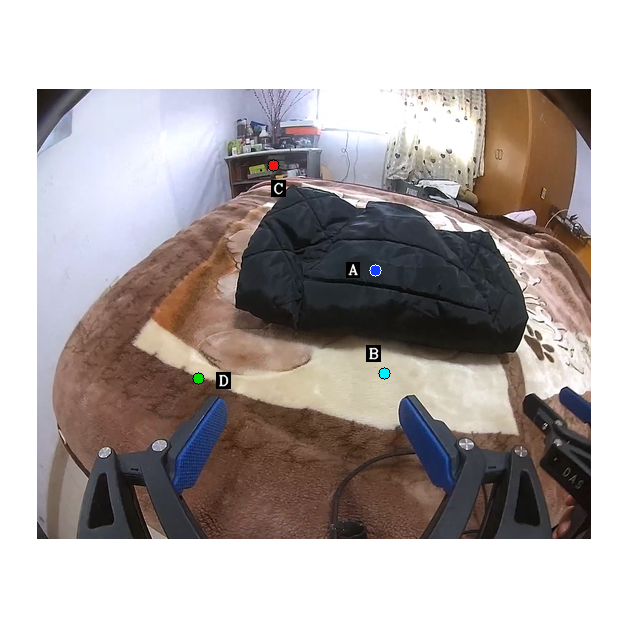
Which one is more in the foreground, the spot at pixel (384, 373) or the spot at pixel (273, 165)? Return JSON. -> {"result": "spot at pixel (384, 373)"}
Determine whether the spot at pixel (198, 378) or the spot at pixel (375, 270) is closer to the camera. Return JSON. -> {"result": "spot at pixel (198, 378)"}
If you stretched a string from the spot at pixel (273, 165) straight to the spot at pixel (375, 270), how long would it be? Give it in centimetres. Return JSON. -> {"result_cm": 190.4}
